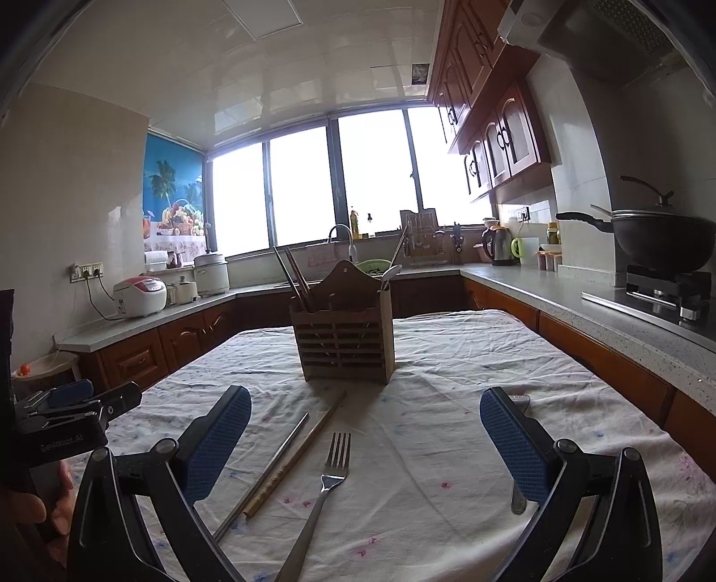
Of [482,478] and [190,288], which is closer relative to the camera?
[482,478]

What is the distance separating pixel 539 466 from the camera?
5.7cm

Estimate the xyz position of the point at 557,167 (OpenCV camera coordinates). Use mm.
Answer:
(742, -536, 761)

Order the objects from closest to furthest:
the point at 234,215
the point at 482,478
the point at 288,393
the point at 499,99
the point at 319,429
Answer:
the point at 482,478, the point at 319,429, the point at 288,393, the point at 499,99, the point at 234,215

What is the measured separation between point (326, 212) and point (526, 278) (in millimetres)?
1809

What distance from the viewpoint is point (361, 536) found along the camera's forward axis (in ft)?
0.486

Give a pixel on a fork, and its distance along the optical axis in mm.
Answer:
(320, 497), 192 mm

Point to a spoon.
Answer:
[518, 499]

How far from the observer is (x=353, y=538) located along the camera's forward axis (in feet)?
0.482

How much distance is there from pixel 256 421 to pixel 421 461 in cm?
21.1

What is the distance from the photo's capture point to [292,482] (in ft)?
0.693

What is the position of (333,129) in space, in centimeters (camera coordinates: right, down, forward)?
(-27.5, -160.0, 210.3)

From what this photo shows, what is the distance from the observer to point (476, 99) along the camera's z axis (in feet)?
3.281

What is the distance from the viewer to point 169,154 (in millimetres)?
1677

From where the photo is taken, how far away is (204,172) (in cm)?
221.6

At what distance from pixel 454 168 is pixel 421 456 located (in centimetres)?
234.2

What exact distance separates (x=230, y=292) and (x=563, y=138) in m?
2.140

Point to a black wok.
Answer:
(662, 237)

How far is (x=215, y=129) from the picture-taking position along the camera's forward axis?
1.855 meters

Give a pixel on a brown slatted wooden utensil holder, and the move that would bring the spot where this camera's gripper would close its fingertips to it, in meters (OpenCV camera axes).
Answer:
(346, 344), offset (-0.027, 0.018, 0.279)

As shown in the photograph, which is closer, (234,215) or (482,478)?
(482,478)

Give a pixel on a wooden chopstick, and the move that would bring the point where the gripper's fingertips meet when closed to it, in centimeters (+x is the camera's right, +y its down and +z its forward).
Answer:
[298, 452], offset (-6.8, 11.3, 12.0)

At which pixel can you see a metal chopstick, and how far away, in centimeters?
[264, 475], 21.7 centimeters
